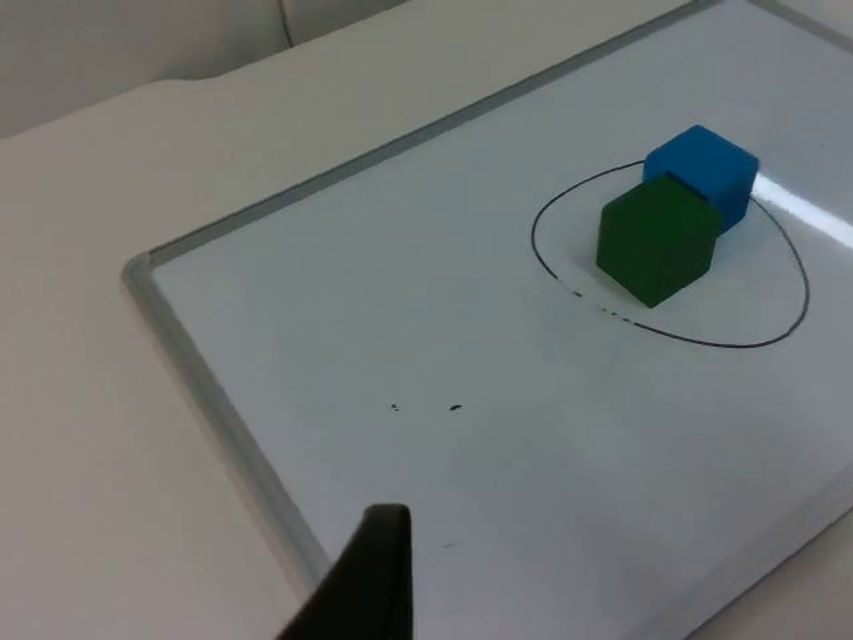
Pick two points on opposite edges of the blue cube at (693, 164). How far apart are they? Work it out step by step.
True span ~ 6.6 cm
Opposite edges: (663, 144), (748, 202)
Apparent span = sqrt((748 - 663)**2 + (202 - 144)**2) = 103 px
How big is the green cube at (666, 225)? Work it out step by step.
True span ~ 6.7 cm
Opposite edges: (620, 282), (693, 192)
Apparent span = sqrt((693 - 620)**2 + (282 - 192)**2) = 116 px
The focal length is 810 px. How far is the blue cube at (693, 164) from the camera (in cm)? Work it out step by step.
Depth = focal length * true span / apparent span = 810 * 6.6 / 103 = 51.9 cm
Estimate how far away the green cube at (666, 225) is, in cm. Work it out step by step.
Depth = focal length * true span / apparent span = 810 * 6.7 / 116 = 46.8 cm
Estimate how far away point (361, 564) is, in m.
0.097
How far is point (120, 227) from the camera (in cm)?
58.6
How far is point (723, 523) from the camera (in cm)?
40.9
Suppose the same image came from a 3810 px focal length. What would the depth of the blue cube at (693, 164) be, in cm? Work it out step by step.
Depth = focal length * true span / apparent span = 3810 * 6.6 / 103 = 244.1 cm
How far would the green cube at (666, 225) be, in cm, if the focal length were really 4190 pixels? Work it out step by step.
Depth = focal length * true span / apparent span = 4190 * 6.7 / 116 = 242.0 cm
